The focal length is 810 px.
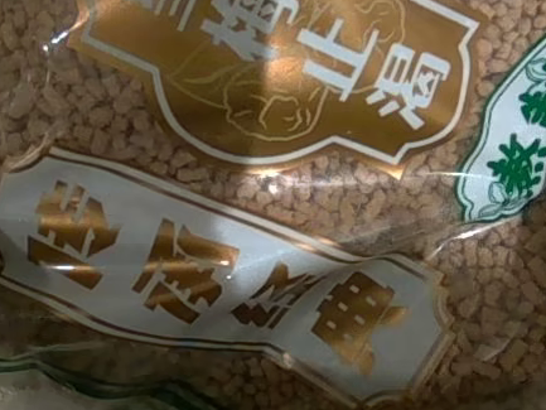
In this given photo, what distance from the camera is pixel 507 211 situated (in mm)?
127

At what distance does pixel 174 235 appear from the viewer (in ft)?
0.383

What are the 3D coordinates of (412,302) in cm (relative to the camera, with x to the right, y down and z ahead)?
(2.1, 1.5, 12.9)

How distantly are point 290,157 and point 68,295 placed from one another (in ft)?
0.128

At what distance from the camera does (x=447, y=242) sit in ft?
0.417

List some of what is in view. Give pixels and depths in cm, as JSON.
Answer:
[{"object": "bag", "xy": [266, 22], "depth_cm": 11.7}]

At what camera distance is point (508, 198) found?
0.126 meters

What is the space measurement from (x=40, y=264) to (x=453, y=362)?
0.067 m

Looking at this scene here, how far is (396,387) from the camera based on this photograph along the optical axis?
134 mm

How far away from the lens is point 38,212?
0.114 metres

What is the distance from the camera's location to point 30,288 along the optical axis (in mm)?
119

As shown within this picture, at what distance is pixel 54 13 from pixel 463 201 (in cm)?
6.6

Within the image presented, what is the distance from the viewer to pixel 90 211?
11.5 centimetres

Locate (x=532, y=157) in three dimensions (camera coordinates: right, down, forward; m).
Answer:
(0.039, -0.007, 0.126)
